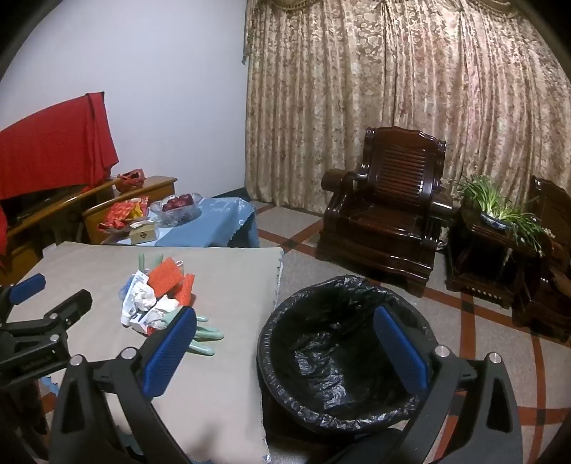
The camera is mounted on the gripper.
Operator: I'm trying to tell which is farther from the camera, the spot at x=109, y=303 or the spot at x=194, y=86.
Robot: the spot at x=194, y=86
Operator: Give me the depth of the spot at x=133, y=304.
Robot: 40 centimeters
Operator: I want to know how far the spot at x=154, y=120 is from the camera.
Robot: 153 centimeters
